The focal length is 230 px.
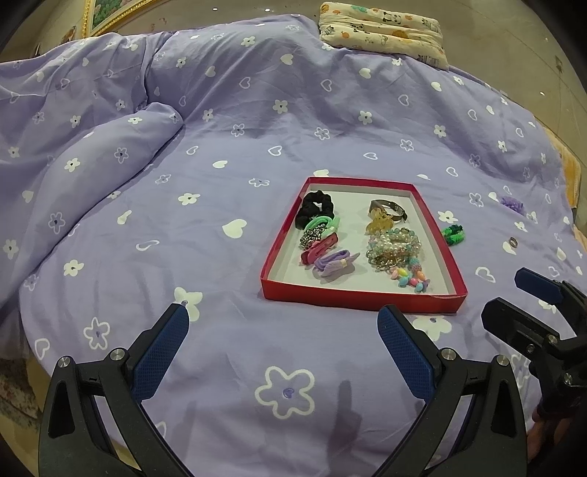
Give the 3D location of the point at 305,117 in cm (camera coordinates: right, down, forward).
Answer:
(6.3, -34.5, 56.3)

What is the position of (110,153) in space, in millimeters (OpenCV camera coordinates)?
(-435, -223, 416)

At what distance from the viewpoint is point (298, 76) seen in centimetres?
51.5

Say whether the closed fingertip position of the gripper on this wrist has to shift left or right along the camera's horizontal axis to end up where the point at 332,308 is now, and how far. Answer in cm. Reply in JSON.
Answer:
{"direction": "right", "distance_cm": 4.6}

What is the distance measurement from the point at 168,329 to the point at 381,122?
2.249 ft

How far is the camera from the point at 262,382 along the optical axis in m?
0.141

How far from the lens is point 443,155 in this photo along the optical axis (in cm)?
50.7

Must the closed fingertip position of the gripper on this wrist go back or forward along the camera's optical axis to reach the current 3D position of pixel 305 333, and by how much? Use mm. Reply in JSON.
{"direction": "forward", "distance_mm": 48}

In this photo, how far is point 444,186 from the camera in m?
0.415

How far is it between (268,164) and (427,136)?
48.3 centimetres

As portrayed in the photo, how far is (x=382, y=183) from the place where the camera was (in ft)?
1.327

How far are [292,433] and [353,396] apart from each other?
5.1 cm

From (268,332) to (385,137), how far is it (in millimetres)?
601

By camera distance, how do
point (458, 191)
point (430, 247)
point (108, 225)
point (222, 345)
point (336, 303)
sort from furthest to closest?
1. point (458, 191)
2. point (108, 225)
3. point (430, 247)
4. point (336, 303)
5. point (222, 345)

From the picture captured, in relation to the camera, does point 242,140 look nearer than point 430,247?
No

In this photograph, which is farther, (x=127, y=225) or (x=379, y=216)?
(x=127, y=225)

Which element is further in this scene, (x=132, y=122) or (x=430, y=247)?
(x=132, y=122)

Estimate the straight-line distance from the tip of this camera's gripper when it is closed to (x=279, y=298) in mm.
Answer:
93

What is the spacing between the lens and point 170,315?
0.088m

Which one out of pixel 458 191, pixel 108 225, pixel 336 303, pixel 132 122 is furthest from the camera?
pixel 132 122

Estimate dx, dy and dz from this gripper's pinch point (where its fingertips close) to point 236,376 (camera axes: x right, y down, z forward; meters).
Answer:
(-0.036, 0.068, 0.018)

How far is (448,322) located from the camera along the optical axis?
161 mm

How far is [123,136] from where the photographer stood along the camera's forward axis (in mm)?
450

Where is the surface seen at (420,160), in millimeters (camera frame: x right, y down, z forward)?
(369, -216, 498)

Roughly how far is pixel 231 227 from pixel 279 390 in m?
0.246

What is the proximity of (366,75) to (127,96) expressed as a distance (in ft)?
2.745

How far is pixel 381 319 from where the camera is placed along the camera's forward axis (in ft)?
0.341
